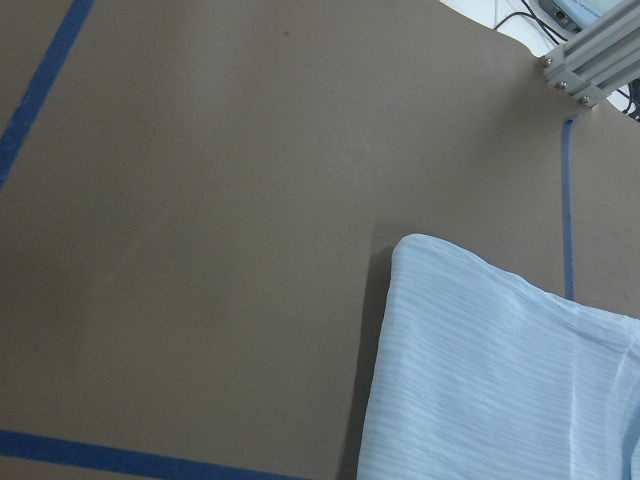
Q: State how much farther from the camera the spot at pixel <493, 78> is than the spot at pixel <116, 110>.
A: 156 mm
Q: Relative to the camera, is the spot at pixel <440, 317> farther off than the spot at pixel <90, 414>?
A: yes
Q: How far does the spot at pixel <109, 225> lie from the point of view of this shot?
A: 241 mm
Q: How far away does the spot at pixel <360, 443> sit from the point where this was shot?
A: 265 mm
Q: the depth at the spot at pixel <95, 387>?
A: 217 mm
